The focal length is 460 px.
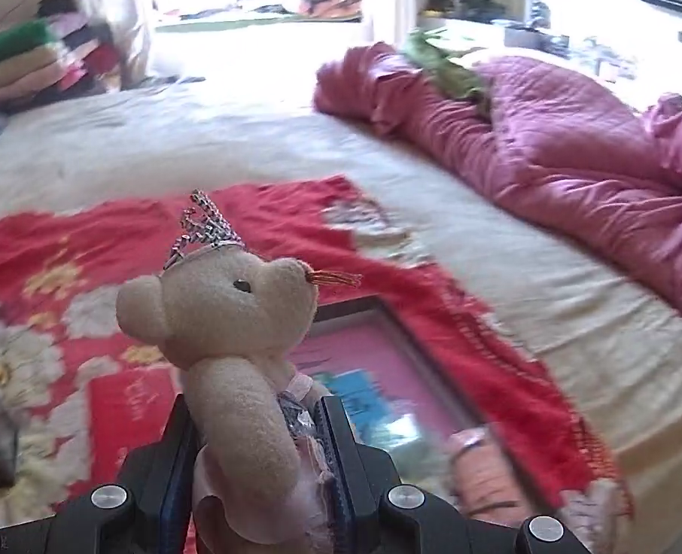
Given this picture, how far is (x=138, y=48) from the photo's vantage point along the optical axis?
222.2 centimetres

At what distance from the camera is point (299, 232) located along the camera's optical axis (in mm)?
659

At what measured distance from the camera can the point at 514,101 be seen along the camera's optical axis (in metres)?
0.955

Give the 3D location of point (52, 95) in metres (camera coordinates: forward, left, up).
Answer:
(1.567, 1.174, 0.780)

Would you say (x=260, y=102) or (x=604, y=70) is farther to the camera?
(x=604, y=70)

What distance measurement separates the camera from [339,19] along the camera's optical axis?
2856mm

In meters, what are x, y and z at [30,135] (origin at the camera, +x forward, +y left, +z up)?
(1.198, 0.973, 0.471)

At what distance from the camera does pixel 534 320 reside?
1.752 feet

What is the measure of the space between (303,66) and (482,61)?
202.9cm

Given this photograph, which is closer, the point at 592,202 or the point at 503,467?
the point at 503,467

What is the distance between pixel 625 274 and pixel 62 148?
4.262 feet

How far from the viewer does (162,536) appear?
6.6 cm

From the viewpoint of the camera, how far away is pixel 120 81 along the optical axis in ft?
7.288

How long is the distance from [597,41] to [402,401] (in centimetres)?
263.0

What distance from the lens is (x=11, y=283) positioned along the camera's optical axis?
54.1 centimetres

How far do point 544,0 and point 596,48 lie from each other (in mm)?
638

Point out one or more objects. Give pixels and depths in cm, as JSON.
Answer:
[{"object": "upright teddy bear", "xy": [242, 345], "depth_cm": 11.1}, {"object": "open pink-lined box", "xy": [370, 345], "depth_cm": 48.0}]

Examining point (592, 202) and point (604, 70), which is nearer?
point (592, 202)
